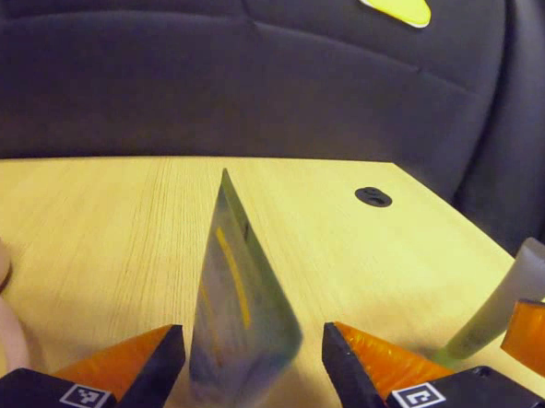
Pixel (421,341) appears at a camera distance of 20.0 cm.
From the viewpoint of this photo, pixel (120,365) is 8.9 cm away.
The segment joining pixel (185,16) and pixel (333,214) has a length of 32.8 cm.
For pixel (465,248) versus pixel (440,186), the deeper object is pixel (440,186).
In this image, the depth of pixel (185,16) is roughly 27.0 cm.
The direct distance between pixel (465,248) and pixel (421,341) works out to 18.4 cm.
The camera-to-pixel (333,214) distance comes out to 35.4 cm.
